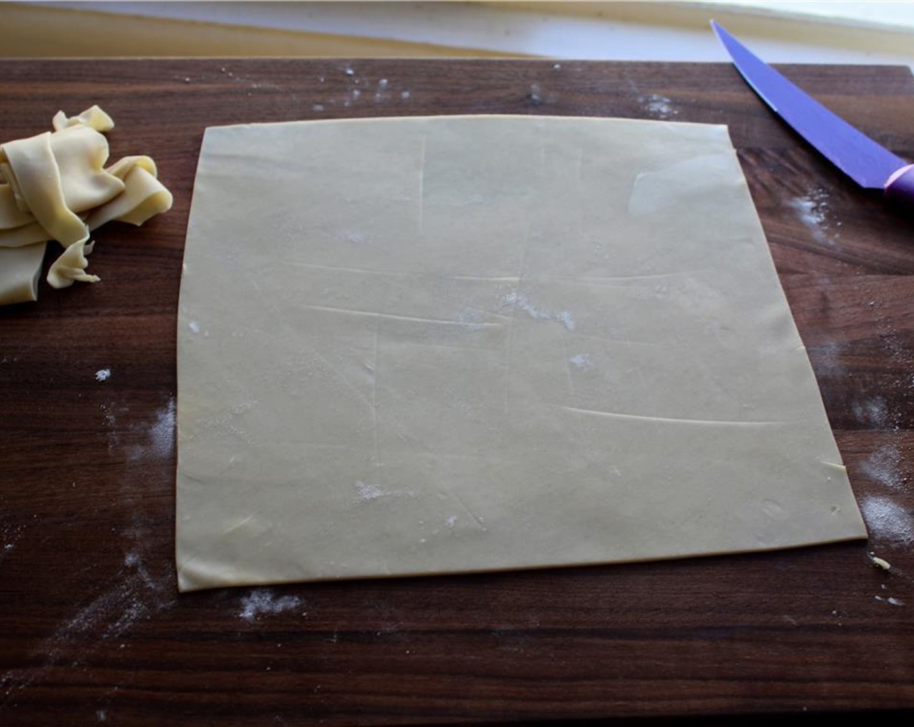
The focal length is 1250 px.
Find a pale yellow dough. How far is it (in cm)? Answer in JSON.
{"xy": [489, 352], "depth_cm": 65.1}
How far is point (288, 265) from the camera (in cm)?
67.8
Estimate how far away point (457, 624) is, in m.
0.586
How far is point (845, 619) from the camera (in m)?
0.593
